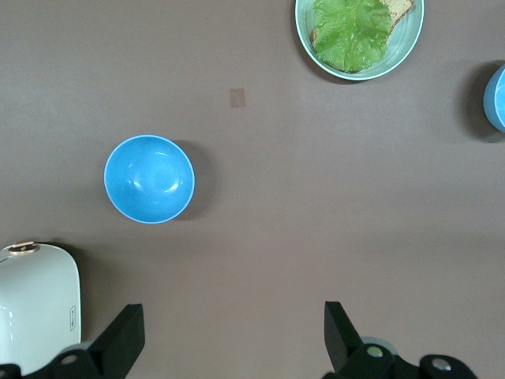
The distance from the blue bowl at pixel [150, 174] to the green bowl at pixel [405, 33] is 0.471 meters.
